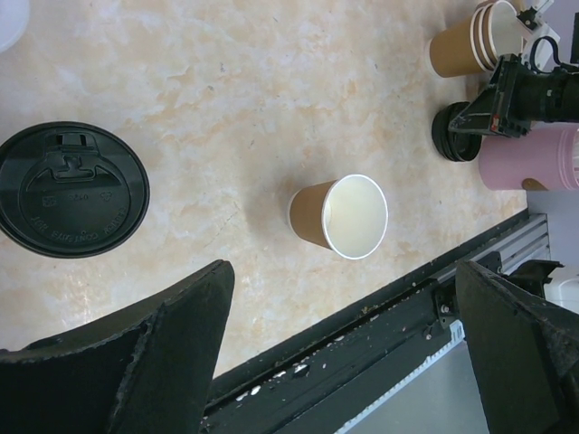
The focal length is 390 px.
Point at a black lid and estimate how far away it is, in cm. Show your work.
Location: (65, 189)
Edges: (66, 121), (66, 258)
Size in pixels = 258 - 121 = 137 px
Real size ≈ 8.7 cm
Depth = focal length * real size / size in pixels = 390 * 8.7 / 137 = 24.8 cm
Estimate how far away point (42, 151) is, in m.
0.231
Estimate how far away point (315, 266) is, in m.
0.487
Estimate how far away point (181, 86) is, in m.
0.379
